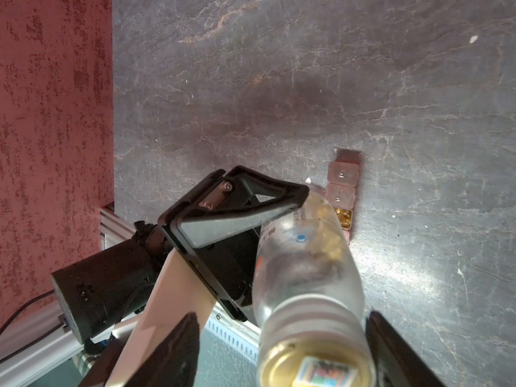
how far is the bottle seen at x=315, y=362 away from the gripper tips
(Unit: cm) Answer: Estimated at 2.1 cm.
